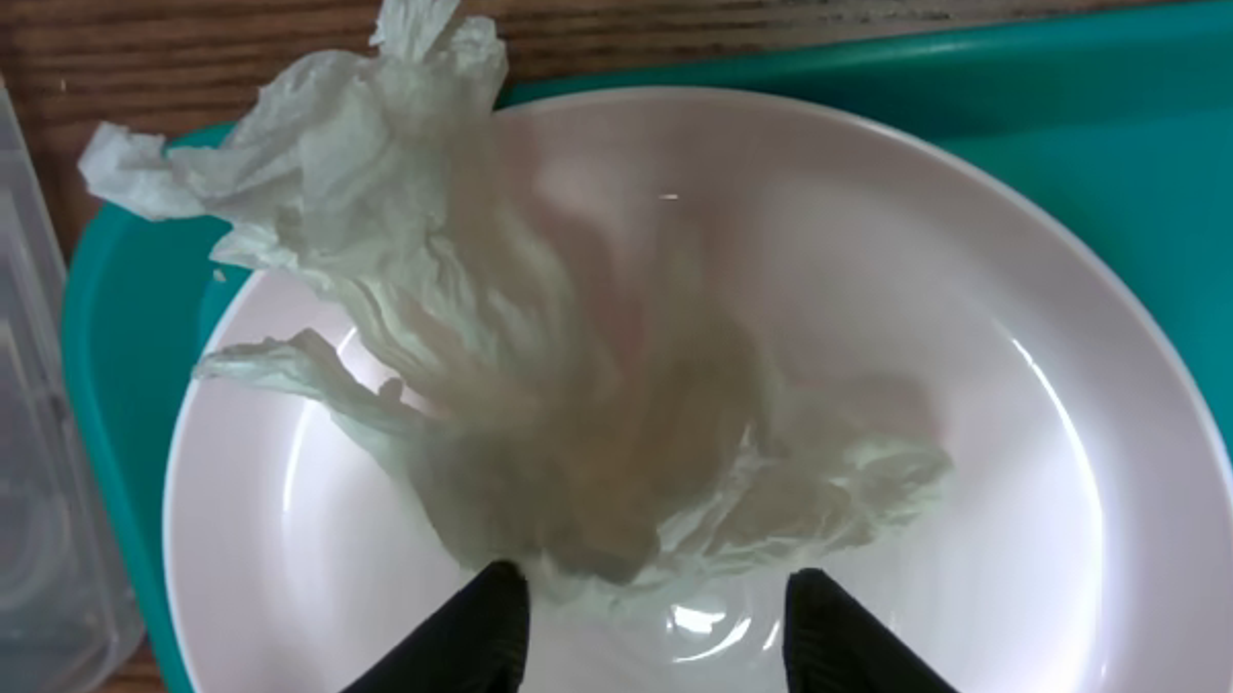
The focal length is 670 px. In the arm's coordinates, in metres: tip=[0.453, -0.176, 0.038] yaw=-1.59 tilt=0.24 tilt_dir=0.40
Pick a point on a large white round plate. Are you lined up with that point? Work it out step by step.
Large white round plate: pixel (1067, 462)
Going straight down, the gripper lands at: (652, 589)
Error right in the image ≈ 0.067 m
Error up in the image ≈ 0.014 m
Image right, in the arm's axes = (cos(yaw), sin(yaw)) = (cos(-1.59), sin(-1.59)) = (-0.019, -1.000)
Image up, in the arm's axes = (-sin(yaw), cos(yaw)) = (1.000, -0.019)
Move = error right × image right + error up × image up = 0.067 × (-0.019, -1.000) + 0.014 × (1.000, -0.019) = (0.013, -0.067) m
Goal = tip + move = (0.453, -0.176) + (0.013, -0.067) = (0.466, -0.243) m
Distance to move = √(0.013² + (-0.067)²) = 0.068 m
Lined up (within 0.02 m)? 0.068 ≥ 0.02, so no
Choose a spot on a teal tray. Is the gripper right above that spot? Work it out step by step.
Teal tray: pixel (1231, 113)
Going straight down, the gripper lands at: (652, 589)
Error right in the image ≈ 0.089 m
Error up in the image ≈ 0.071 m
Image right, in the arm's axes = (cos(yaw), sin(yaw)) = (cos(-1.59), sin(-1.59)) = (-0.019, -1.000)
Image up, in the arm's axes = (-sin(yaw), cos(yaw)) = (1.000, -0.019)
Move = error right × image right + error up × image up = 0.089 × (-0.019, -1.000) + 0.071 × (1.000, -0.019) = (0.069, -0.090) m
Goal = tip + move = (0.453, -0.176) + (0.069, -0.090) = (0.522, -0.266) m
Distance to move = √(0.069² + (-0.090)²) = 0.113 m
Lined up (within 0.02 m)? 0.113 ≥ 0.02, so no
